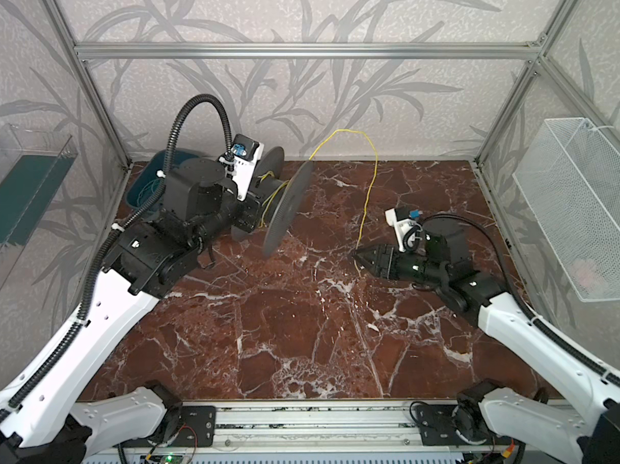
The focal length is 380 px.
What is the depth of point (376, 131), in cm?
119.9
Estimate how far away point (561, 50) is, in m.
0.931
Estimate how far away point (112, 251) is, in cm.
44.0
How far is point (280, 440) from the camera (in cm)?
74.1
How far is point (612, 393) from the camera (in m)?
0.422
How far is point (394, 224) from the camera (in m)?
0.745
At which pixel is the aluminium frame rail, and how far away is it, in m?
(85, 53), 0.959 m
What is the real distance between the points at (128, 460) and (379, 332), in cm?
57.5
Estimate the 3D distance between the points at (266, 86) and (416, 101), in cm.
44.9
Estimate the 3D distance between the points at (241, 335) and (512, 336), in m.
0.563
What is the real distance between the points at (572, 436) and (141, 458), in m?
0.714
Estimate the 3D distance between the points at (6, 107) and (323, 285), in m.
0.807
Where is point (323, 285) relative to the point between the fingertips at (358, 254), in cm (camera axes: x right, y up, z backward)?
-6.0, -10.6, -15.8
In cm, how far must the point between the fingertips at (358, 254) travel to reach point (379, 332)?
22.1
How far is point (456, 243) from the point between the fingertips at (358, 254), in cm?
23.1
